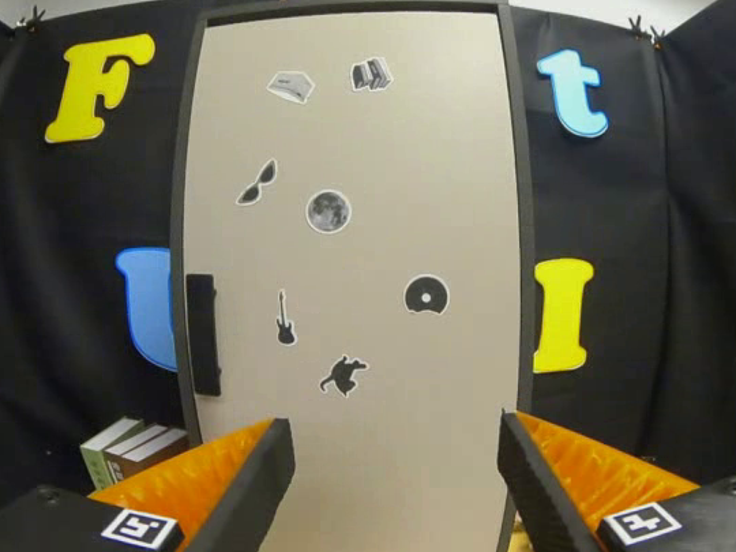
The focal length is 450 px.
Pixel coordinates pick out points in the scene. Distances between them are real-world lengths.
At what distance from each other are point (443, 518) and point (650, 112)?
127.6 centimetres

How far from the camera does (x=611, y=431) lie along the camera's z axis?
1080mm

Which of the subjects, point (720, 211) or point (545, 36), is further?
point (545, 36)

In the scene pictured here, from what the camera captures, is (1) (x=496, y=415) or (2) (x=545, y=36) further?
(2) (x=545, y=36)

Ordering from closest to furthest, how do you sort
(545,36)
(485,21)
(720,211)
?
(485,21)
(720,211)
(545,36)

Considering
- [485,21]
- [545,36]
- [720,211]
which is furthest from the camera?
[545,36]

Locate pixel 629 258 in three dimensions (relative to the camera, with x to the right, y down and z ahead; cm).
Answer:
(70.3, -3.6, 103.5)

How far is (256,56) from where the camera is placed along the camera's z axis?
435mm

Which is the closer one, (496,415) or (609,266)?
(496,415)

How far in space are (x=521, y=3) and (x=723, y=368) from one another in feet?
4.269

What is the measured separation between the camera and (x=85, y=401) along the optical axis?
867 millimetres

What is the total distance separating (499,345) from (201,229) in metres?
0.345

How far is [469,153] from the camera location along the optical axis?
430 mm

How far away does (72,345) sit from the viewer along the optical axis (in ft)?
2.798

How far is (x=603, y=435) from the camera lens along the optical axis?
42.45 inches

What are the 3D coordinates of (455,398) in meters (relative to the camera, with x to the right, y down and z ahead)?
(0.091, 0.149, 0.443)

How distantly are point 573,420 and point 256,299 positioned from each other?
1.012 m

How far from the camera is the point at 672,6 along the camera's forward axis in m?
1.014

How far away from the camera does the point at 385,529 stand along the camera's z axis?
0.460m

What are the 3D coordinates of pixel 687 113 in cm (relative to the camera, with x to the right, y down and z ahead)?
(90.4, -48.8, 91.3)

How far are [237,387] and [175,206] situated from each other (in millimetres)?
235

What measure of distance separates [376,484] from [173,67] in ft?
3.428

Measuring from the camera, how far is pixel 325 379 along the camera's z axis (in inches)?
17.58
